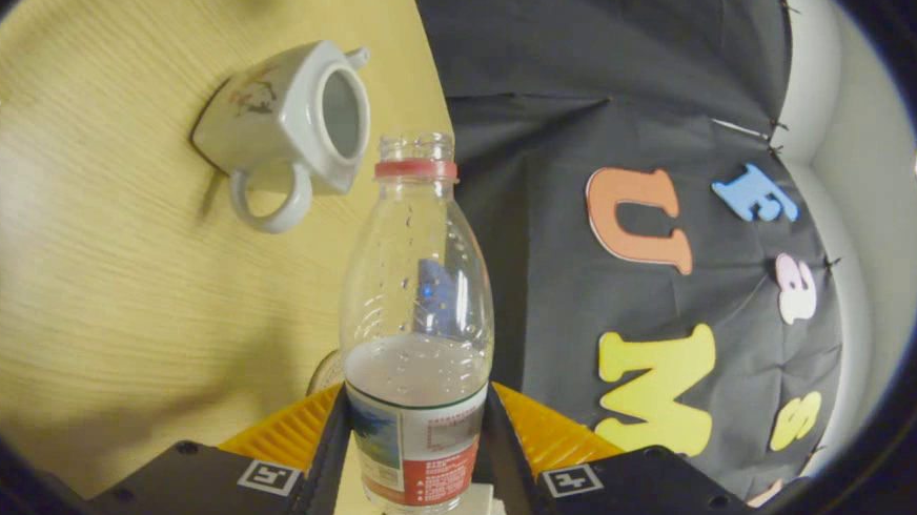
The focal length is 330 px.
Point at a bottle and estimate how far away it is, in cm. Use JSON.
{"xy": [414, 313], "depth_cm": 10.2}
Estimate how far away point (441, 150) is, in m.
0.112
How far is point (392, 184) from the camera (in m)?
0.111
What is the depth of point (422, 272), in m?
0.104
